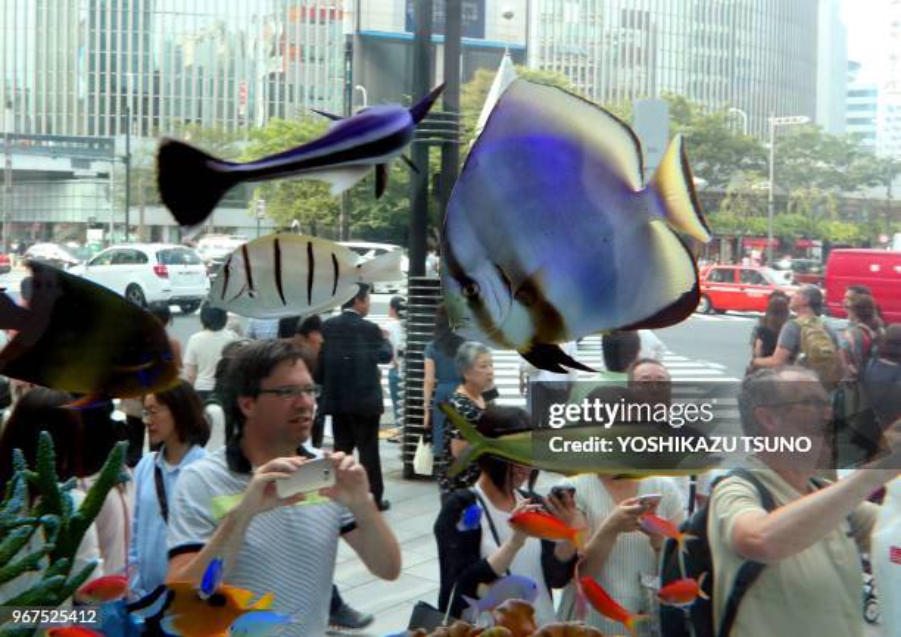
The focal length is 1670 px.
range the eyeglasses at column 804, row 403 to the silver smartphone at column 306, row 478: 1.01 m.
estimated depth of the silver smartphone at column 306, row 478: 3.39 m.
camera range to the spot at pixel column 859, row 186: 3.70 m.
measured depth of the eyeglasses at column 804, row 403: 3.31 m.
